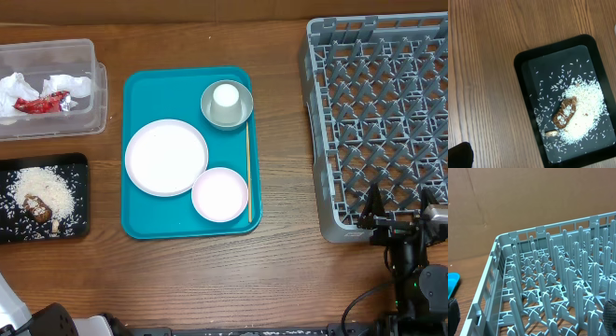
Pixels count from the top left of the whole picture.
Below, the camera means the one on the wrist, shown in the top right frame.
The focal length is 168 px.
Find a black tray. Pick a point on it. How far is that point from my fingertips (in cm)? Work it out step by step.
Where the fingertips would meet: at (551, 152), depth ≈ 9.5 cm
Black tray: at (552, 61), depth ≈ 39.9 cm
Ahead = object depth − fingertip depth = 39.9 − 9.5 = 30.4 cm
Right of the fingertips ≈ 0.0 cm
Down from the fingertips ≈ -10.8 cm
Total distance = √(ahead² + right² + down²) = √(30.4² + 0.0² + (-10.8)²) = 32.3 cm
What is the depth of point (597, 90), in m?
0.394
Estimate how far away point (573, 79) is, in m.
0.397
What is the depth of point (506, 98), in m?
0.394
